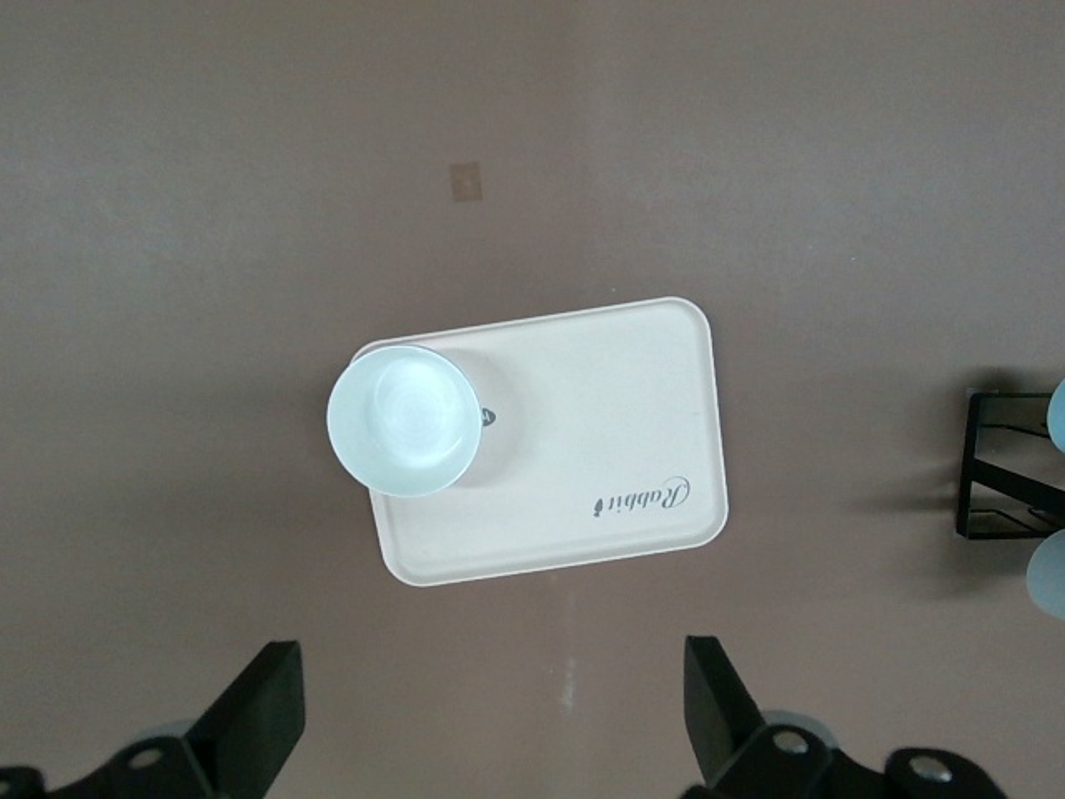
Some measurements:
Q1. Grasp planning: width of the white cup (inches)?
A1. I'd put it at 4.7 inches.

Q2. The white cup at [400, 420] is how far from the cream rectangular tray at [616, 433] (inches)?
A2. 7.3 inches

